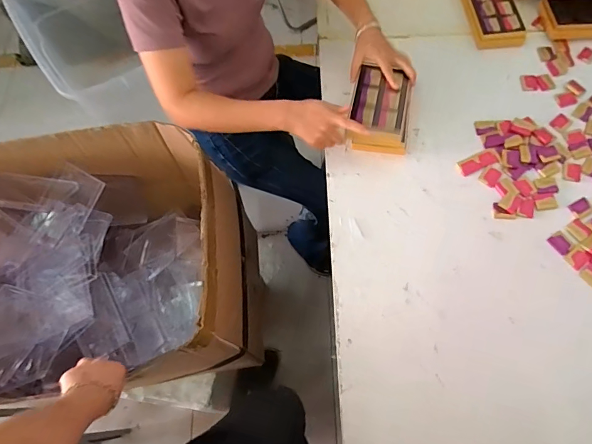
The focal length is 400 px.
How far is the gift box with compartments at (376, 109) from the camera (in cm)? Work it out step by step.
Edges: (378, 67), (369, 151)
True size: about 16.6 cm
Size in the image = sqrt((378 - 369)^2 + (151 - 67)^2) = 84 px
Depth = focal length * true size / size in the image = 400 * 16.6 / 84 = 79.0 cm
